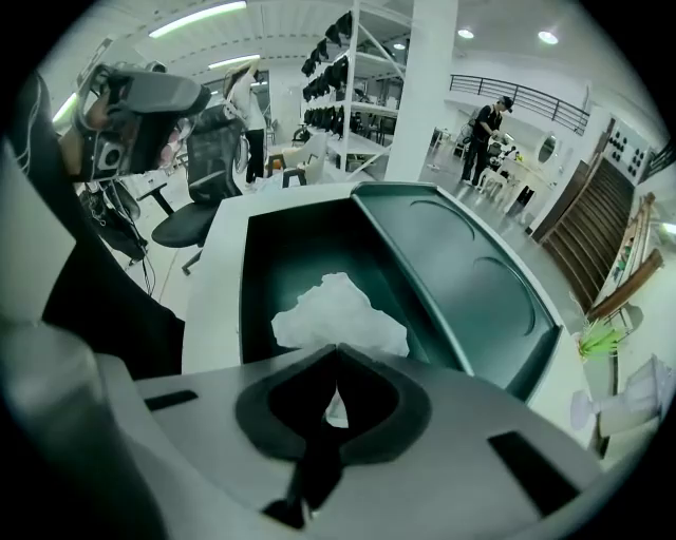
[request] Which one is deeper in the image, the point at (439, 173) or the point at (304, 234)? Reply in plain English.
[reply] Between the point at (304, 234) and the point at (439, 173), the greater distance from the camera belongs to the point at (439, 173).
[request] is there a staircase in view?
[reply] Yes, there's one on the right side.
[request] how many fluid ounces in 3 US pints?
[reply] 48 US fluid ounces
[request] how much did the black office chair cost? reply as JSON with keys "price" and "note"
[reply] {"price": null, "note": "can't tell the price from a photo"}
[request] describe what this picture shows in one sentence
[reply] A fisheye view past a gripper's dark jaws of a crumpled white item in a dark green container on a white table, with shelves, a chair and people in a large bright room behind.
